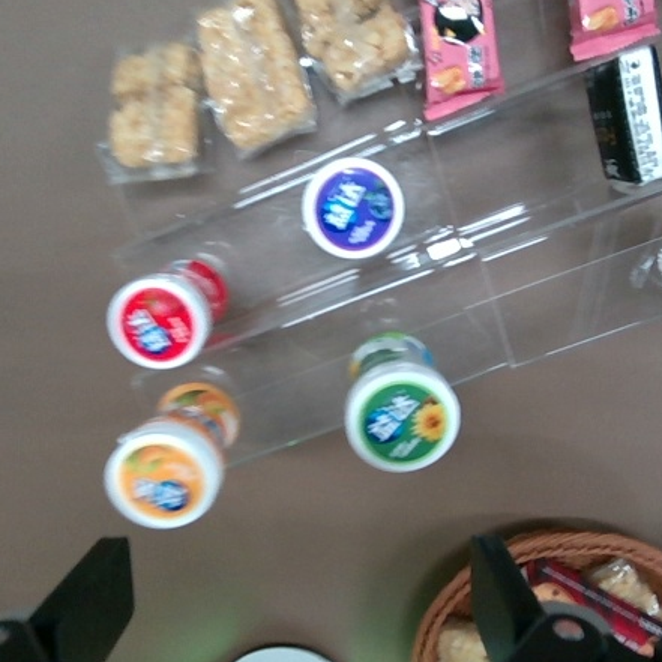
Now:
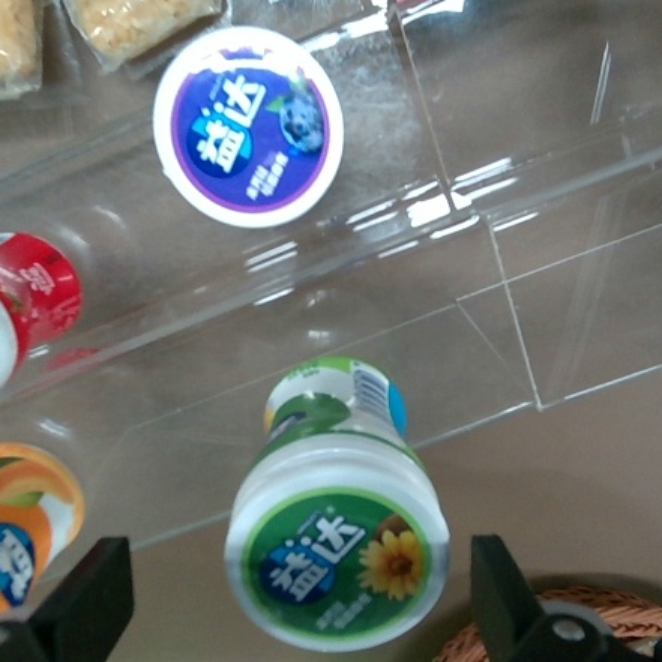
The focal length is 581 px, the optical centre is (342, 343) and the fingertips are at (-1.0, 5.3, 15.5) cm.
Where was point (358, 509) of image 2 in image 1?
[413, 392]
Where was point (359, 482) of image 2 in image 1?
[414, 379]
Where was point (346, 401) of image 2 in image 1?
[401, 350]
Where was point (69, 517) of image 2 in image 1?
[235, 426]
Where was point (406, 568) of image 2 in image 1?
[435, 424]
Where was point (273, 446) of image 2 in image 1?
[366, 369]
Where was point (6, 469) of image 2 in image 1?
[204, 394]
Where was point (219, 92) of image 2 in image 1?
[340, 190]
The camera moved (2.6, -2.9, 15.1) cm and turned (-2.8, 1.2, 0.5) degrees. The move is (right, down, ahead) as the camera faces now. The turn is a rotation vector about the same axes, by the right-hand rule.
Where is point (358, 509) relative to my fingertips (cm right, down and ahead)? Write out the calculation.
In image 1: (413, 392)
Lens distortion: small
With the camera's turn undone = (413, 392) rotated by (2.8, -1.2, -0.5) degrees = (401, 363)
Disparity in y = 363 − 509 = -146 px
Pixels from centre = 363 − 343 = 20 px
Depth = (focal length × move down − pixels from centre × move ahead) / disparity = (581 × (-2.9) − 20 × 15.1) / (-146) = (-1684.9 − 302) / (-146) = -1986.9 / (-146) = 13.6 cm
Right of the camera = (x − centre x) × depth / focal length = (358 − 342) × 13.6 / 581 = 0.4 cm
Down from the camera = (y − centre y) × depth / focal length = (509 − 343) × 13.6 / 581 = 3.9 cm
Offset = (right, down, depth) − fingertips = (0.4, 3.9, 13.6) − (-1.0, 5.3, 15.5) = (1.4, -1.4, -1.9) cm
Between the fingers? maybe
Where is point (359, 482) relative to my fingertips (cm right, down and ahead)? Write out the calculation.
In image 1: (414, 379)
Lens distortion: small
With the camera's turn undone = (414, 379) rotated by (2.8, -1.2, -0.5) degrees = (402, 350)
Disparity in y = 350 − 482 = -132 px
Pixels from centre = 350 − 343 = 7 px
Depth = (focal length × move down − pixels from centre × move ahead) / disparity = (581 × (-2.9) − 7 × 15.1) / (-132) = (-1684.9 − 105.7) / (-132) = -1790.6 / (-132) = 13.6 cm
Right of the camera = (x − centre x) × depth / focal length = (359 − 342) × 13.6 / 581 = 0.4 cm
Down from the camera = (y − centre y) × depth / focal length = (482 − 343) × 13.6 / 581 = 3.3 cm
Offset = (right, down, depth) − fingertips = (0.4, 3.3, 13.6) − (-1.0, 5.3, 15.5) = (1.4, -2.0, -1.9) cm
Between the fingers? no
